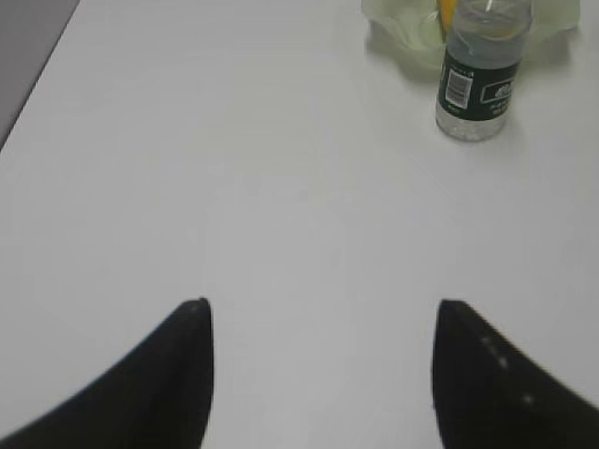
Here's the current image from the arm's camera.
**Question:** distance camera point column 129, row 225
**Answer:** About 442 millimetres

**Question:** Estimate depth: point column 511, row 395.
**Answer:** About 83 millimetres

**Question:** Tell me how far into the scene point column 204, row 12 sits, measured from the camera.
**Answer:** About 630 millimetres

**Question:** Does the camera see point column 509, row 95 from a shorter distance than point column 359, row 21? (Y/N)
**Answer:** Y

